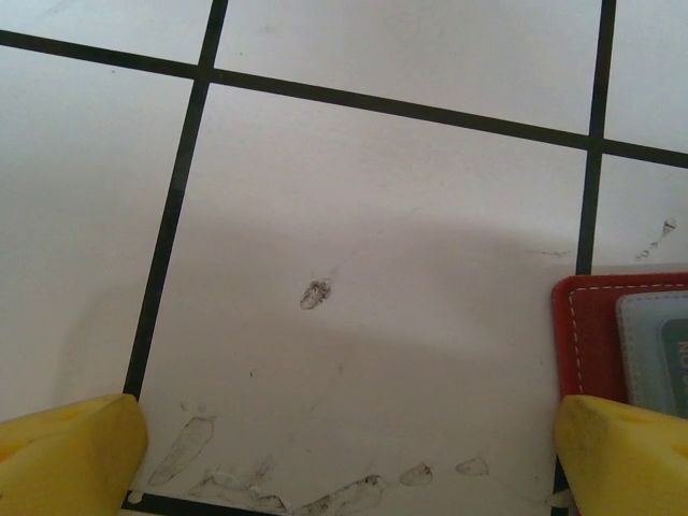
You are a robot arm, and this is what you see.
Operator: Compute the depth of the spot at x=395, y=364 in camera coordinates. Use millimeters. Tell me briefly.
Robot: Close to 98 millimeters.
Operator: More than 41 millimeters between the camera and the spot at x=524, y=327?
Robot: yes
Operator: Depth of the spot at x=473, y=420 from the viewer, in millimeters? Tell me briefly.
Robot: About 97 millimeters.
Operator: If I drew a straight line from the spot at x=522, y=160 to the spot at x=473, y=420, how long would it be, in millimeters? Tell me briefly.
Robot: It's about 64 millimeters.
